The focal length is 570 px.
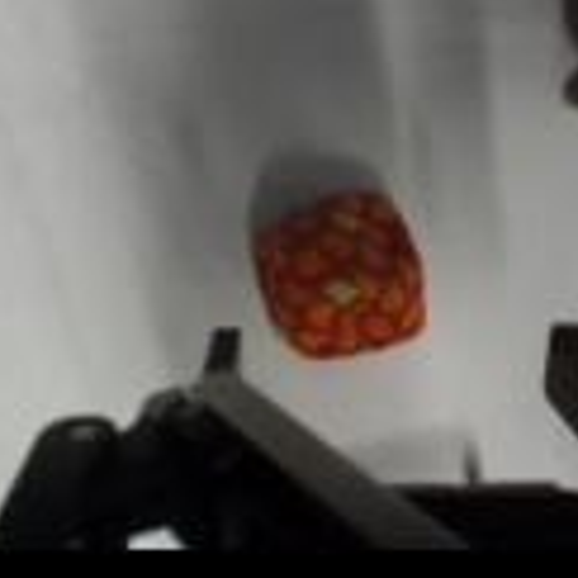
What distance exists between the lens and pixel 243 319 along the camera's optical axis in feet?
0.841

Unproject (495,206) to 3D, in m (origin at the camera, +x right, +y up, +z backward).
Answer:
(0.088, 0.036, -0.245)

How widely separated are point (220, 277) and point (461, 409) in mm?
131

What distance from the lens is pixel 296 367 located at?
0.869ft

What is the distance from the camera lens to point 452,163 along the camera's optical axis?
238 millimetres

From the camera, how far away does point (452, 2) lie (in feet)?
0.713

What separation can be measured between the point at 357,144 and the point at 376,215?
3.9 cm

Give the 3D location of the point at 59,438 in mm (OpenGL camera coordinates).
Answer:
(-39, -25, -98)

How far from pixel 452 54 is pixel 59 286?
190mm

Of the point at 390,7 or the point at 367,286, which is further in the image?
the point at 390,7

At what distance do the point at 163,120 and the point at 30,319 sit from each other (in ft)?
0.348

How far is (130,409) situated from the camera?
0.269m

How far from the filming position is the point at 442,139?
23.5 centimetres

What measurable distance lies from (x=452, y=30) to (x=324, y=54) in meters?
0.051

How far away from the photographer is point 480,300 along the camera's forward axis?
10.17 inches

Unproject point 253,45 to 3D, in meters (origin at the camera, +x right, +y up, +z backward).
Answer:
(-0.014, 0.096, -0.219)

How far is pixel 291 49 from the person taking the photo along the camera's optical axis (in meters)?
0.220

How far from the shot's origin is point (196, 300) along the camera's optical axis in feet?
0.828

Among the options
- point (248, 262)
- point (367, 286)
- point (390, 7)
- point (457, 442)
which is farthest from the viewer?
point (457, 442)

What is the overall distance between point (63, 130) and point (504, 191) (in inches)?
7.25

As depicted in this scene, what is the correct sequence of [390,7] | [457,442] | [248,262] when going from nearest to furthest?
1. [390,7]
2. [248,262]
3. [457,442]

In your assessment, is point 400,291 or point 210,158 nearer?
point 400,291
